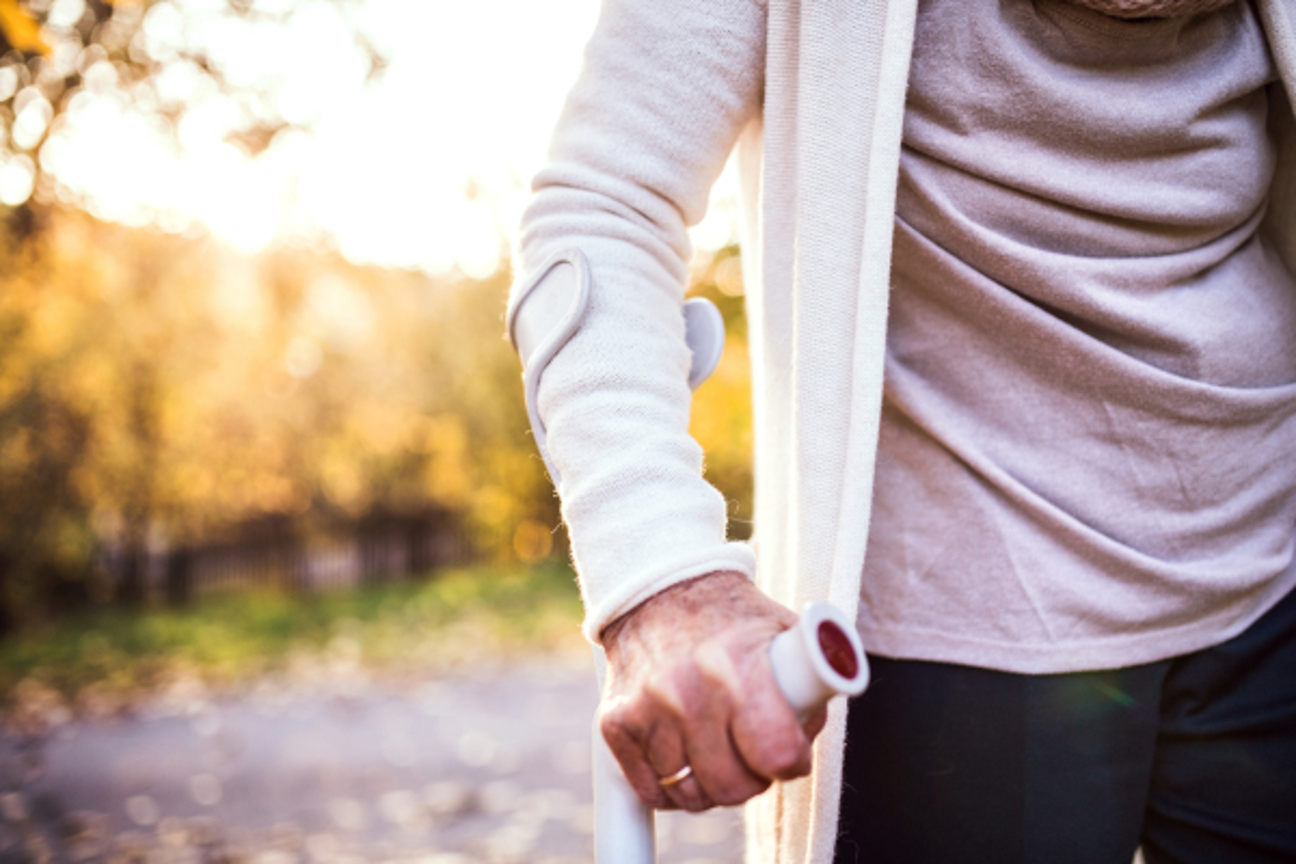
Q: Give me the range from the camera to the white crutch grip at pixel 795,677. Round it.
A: 38 centimeters.
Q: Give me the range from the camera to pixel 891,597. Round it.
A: 57 centimeters.
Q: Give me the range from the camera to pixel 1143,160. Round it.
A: 54 centimeters.
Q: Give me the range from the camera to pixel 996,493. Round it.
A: 55 centimeters.
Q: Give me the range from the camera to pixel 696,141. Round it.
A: 53 centimeters.
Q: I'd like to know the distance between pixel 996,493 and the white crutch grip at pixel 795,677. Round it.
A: 22 centimeters.
